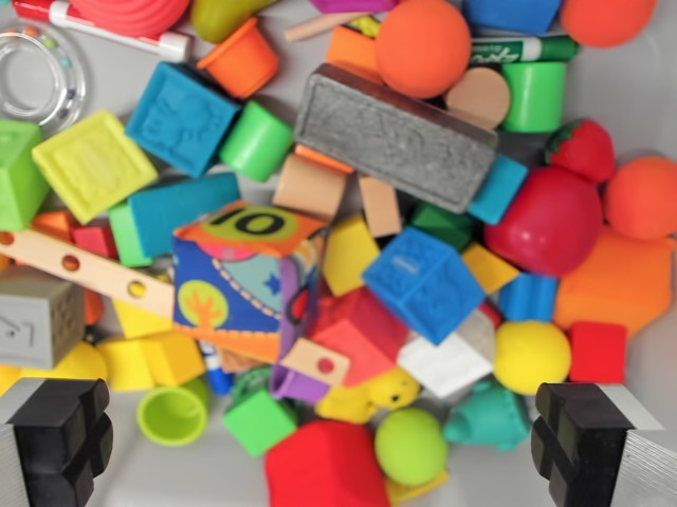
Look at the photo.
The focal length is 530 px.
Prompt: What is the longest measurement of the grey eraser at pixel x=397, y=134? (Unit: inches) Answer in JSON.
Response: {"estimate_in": 5}

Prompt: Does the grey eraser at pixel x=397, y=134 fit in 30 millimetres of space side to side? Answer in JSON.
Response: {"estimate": false}

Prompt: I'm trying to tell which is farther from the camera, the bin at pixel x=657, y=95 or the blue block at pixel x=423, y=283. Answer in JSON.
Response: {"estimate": "bin"}

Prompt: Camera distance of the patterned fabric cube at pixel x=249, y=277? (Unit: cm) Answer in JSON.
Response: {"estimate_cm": 32}

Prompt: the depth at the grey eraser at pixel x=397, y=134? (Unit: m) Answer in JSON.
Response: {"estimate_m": 0.34}

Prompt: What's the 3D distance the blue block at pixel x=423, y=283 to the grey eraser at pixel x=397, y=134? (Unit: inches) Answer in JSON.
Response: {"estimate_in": 4}

